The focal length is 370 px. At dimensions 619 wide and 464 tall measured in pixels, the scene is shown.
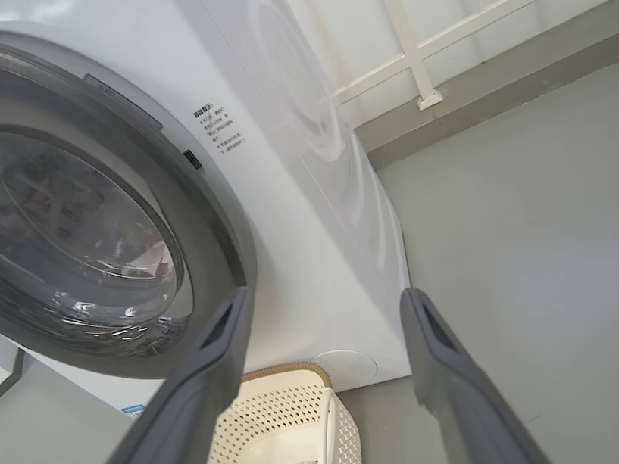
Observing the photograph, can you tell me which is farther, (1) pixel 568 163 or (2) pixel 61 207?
(1) pixel 568 163

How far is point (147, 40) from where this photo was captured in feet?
1.073

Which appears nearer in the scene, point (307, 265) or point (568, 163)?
point (307, 265)

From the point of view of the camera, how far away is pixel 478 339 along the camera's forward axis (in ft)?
1.926

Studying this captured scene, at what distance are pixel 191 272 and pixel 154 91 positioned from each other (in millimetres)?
183

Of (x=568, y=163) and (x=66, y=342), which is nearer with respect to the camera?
(x=66, y=342)

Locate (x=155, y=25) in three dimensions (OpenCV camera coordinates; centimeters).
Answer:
(-12.6, -16.9, 32.0)

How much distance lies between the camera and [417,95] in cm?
132.3

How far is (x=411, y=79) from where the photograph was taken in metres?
1.298

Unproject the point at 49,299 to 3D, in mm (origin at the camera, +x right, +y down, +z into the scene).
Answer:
(-394, 102, 553)

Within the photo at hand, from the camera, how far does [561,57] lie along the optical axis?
1.013m

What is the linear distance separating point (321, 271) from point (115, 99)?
0.272 metres

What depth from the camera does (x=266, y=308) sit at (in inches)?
19.69

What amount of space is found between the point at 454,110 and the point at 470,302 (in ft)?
2.221

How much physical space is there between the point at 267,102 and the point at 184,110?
90 millimetres

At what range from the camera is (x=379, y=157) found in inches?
47.80

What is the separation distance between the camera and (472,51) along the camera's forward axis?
126.8 cm

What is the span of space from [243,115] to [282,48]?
0.770ft

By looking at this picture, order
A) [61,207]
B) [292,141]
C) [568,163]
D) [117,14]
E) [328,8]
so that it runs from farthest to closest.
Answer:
[328,8], [568,163], [61,207], [292,141], [117,14]

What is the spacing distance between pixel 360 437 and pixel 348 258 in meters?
0.290

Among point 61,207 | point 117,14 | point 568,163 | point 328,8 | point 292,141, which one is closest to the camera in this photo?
point 117,14

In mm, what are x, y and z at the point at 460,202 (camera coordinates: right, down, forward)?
(356, -69, 888)

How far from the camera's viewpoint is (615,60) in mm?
981
